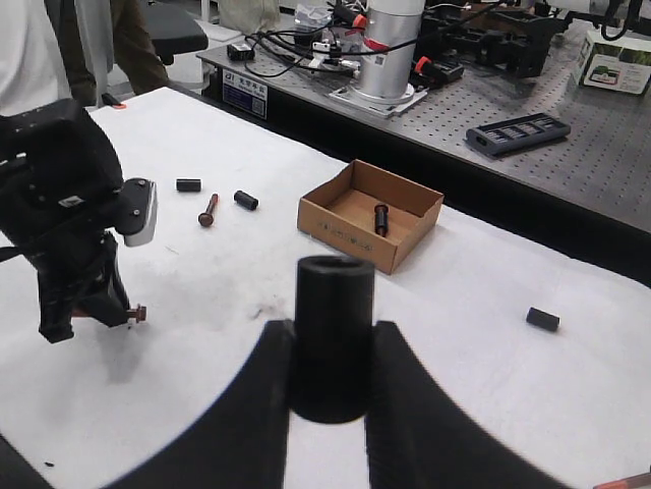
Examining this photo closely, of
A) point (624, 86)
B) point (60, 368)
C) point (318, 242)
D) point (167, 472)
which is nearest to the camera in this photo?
point (167, 472)

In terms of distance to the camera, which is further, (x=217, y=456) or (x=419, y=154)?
(x=419, y=154)

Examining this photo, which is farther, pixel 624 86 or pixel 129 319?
pixel 624 86

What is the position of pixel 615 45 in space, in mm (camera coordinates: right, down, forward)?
(581, -363, 1027)

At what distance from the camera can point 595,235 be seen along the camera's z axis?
71.3 centimetres

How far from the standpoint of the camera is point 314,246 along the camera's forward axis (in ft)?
2.17

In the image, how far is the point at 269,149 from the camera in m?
0.85

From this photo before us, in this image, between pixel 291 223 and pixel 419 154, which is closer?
pixel 291 223

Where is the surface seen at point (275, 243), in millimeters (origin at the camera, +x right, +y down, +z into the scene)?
(-76, 28, 658)

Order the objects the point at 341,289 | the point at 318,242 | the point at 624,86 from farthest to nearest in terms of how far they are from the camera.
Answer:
the point at 624,86, the point at 318,242, the point at 341,289

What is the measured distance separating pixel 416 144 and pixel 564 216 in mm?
247

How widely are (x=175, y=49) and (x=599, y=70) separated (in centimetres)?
159.5

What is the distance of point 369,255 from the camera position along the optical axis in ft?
2.08

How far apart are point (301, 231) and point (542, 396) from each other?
350 millimetres

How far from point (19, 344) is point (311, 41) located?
30.16 inches

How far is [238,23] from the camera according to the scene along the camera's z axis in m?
2.60

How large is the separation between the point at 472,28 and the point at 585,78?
276mm

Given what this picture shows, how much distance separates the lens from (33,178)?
14.67 inches

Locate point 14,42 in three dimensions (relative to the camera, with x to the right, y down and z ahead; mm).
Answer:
(-594, -336, 935)

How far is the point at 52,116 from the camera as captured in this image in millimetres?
363

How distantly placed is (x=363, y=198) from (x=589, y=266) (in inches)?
12.95

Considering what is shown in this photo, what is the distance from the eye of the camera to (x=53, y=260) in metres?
0.41

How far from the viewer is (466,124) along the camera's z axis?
0.88m
